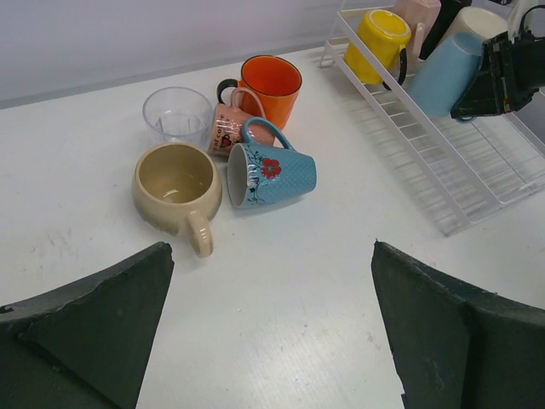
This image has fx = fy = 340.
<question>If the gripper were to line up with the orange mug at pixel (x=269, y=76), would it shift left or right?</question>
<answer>left</answer>
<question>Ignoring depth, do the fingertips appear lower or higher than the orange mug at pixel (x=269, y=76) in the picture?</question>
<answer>lower</answer>
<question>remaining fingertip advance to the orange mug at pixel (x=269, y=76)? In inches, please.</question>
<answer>approx. 15.9 inches</answer>
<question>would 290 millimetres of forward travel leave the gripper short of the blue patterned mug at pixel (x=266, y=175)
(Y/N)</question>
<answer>N</answer>
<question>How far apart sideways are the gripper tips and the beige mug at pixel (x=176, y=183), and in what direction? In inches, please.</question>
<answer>4.9 inches to the left</answer>
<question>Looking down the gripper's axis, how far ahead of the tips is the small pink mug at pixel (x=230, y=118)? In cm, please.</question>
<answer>approx. 29.1 centimetres</answer>
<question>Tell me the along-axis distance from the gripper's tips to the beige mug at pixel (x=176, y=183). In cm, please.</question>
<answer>approx. 21.1 centimetres</answer>
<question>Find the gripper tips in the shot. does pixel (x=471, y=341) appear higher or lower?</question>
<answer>lower</answer>
